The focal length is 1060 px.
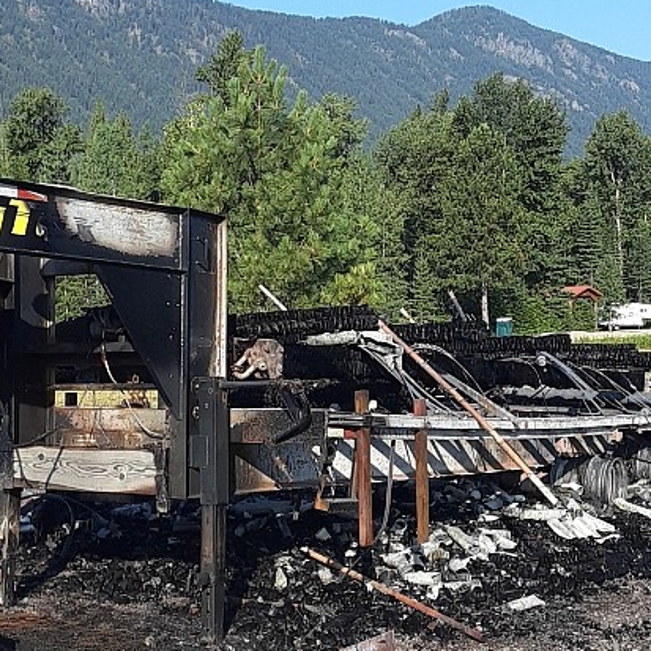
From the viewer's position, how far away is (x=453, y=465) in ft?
29.0

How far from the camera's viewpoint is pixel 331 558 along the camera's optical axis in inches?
328

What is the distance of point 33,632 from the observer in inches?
261

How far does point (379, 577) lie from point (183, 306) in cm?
291

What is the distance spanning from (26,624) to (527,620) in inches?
133

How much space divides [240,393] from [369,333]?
3.84 ft

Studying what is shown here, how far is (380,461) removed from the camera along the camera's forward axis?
8124mm

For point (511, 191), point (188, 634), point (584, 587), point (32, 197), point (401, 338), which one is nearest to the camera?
point (32, 197)

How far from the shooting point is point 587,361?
12577mm

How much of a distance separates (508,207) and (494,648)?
57.1 m

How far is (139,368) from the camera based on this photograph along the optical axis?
7907 millimetres

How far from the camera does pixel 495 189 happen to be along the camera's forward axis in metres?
62.7

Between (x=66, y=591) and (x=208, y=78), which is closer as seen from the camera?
(x=66, y=591)

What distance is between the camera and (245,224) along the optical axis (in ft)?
94.5

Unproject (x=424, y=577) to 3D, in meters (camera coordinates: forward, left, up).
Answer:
(7.87, -0.75, -1.89)

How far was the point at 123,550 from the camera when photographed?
876cm

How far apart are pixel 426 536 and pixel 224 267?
2546 millimetres

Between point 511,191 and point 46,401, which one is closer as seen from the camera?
point 46,401

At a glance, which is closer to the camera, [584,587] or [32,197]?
[32,197]

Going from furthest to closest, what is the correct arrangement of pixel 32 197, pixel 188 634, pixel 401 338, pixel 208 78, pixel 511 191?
1. pixel 511 191
2. pixel 208 78
3. pixel 401 338
4. pixel 188 634
5. pixel 32 197

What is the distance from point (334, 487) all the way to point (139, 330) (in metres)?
2.42

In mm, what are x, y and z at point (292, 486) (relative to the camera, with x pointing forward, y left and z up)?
(6903, 218, -1059)

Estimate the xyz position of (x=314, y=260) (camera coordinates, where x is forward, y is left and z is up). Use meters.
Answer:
(29.09, 0.31, 1.76)
